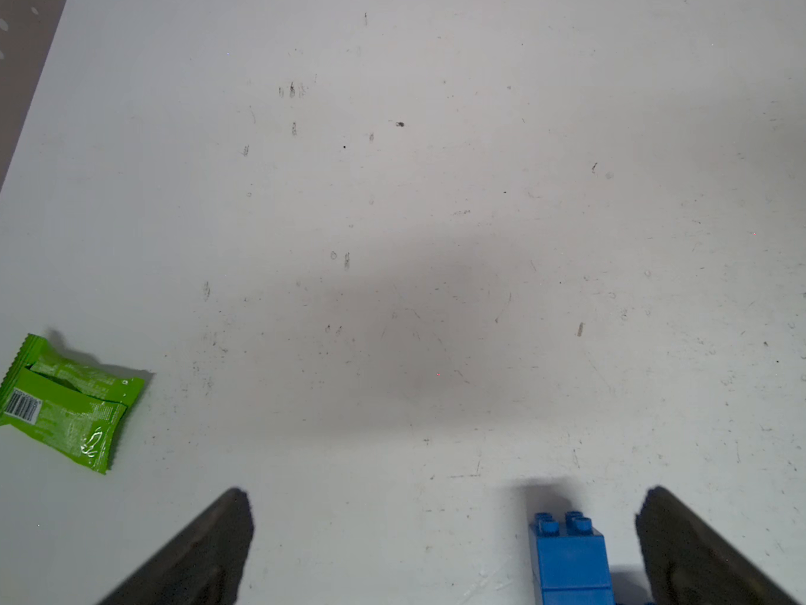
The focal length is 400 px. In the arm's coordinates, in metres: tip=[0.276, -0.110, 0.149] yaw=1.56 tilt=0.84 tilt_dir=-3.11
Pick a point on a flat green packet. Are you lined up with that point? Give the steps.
Flat green packet: pixel (66, 404)
Where the gripper would land, going straight down: (454, 471)
Gap right in the image ≈ -0.233 m
Gap up in the image ≈ 0.036 m
Image right, in the arm's axes = (cos(yaw), sin(yaw)) = (cos(1.56), sin(1.56)) = (0.011, 1.000)
Image up, in the arm's axes = (-sin(yaw), cos(yaw)) = (-1.000, 0.011)
Move = gap right * image right + gap up * image up = -0.233 * (0.011, 1.000) + 0.036 * (-1.000, 0.011) = (-0.039, -0.233) m
Goal = tip + move = (0.276, -0.110) + (-0.039, -0.233) = (0.237, -0.343) m
Length of the move = sqrt((-0.039)^2 + (-0.233)^2) = 0.236 m
Lined up (within 0.02 m)? 0.236 >= 0.02, so no
